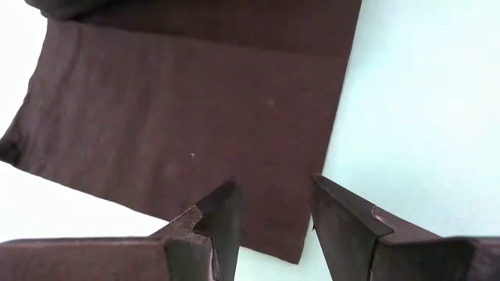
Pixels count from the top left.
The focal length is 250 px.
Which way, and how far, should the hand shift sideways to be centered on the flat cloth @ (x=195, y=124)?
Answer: 47 millimeters to the left
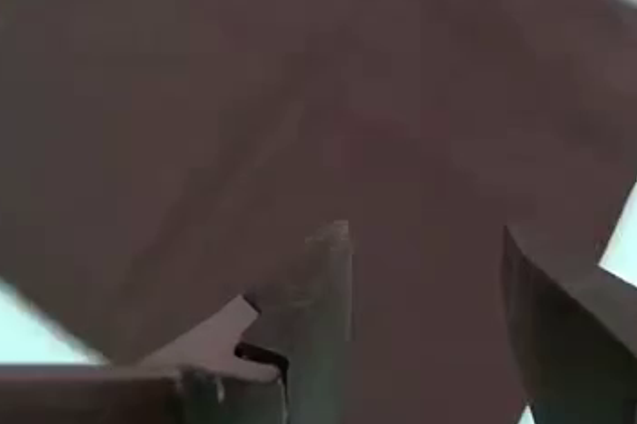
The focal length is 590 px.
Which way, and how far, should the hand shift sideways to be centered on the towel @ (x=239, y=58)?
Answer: 58 millimeters to the left
